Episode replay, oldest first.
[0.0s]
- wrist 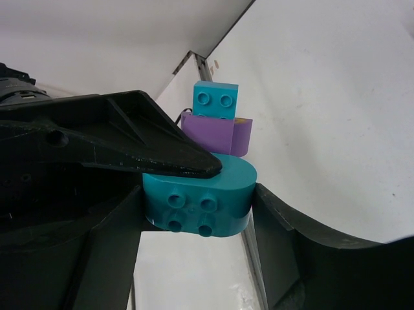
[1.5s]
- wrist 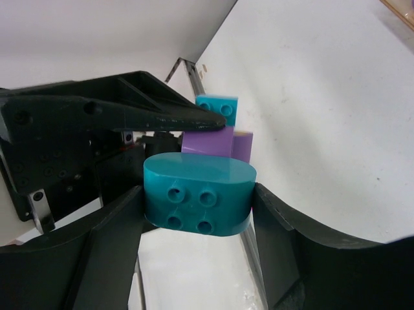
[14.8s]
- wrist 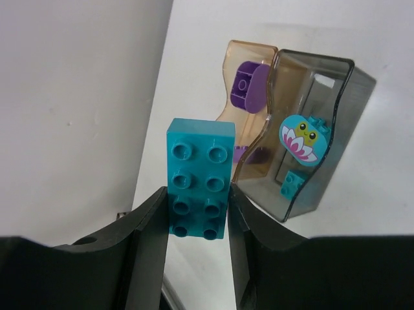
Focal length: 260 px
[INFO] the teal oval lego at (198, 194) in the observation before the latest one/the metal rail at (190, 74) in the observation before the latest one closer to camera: The teal oval lego
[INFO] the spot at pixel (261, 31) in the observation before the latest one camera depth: 473 mm
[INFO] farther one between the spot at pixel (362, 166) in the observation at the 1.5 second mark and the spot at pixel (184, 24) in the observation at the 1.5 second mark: The spot at pixel (184, 24) in the observation at the 1.5 second mark
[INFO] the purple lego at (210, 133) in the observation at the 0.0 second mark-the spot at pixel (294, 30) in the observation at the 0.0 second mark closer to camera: The purple lego at (210, 133) in the observation at the 0.0 second mark
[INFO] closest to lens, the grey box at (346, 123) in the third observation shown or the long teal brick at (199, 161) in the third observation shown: The long teal brick
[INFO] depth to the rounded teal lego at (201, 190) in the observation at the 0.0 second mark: 122 mm
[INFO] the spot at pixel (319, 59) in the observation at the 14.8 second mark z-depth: 230 mm
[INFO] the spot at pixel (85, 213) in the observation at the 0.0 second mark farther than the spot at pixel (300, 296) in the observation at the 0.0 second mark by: 77 mm
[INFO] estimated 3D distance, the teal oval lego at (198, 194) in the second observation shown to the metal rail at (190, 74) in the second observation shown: 598 mm
